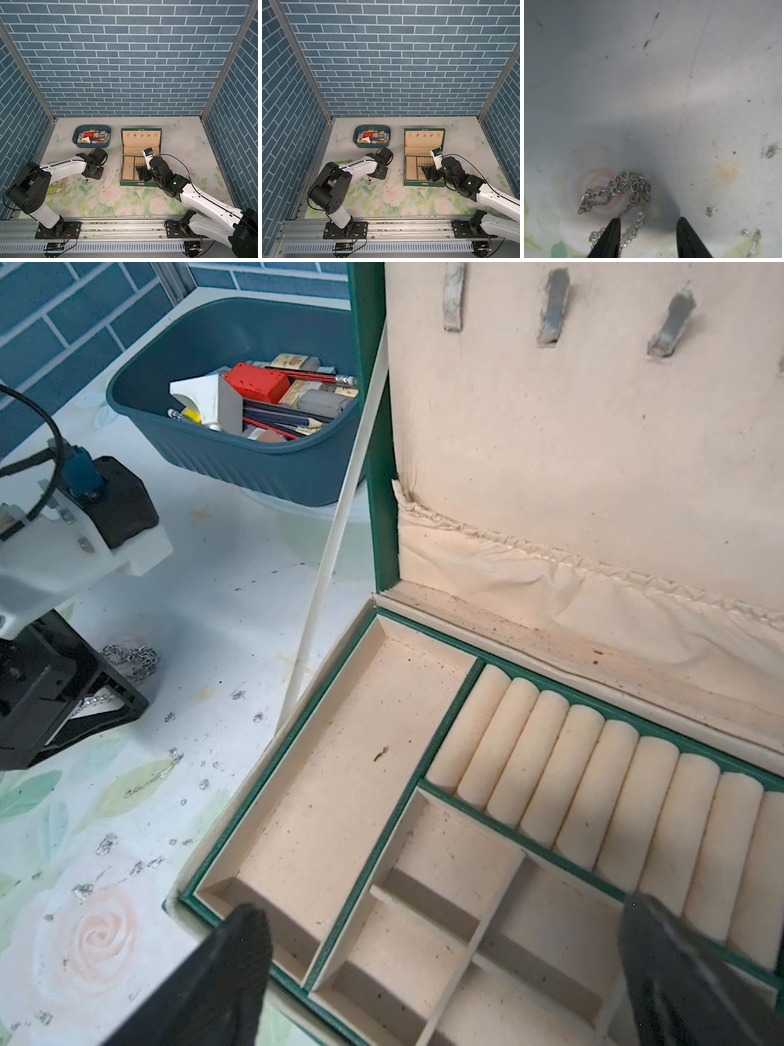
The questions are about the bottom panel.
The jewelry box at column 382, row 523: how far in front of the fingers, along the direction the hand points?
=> 18.0 centimetres
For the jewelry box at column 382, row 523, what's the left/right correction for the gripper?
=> left: 2.9 centimetres
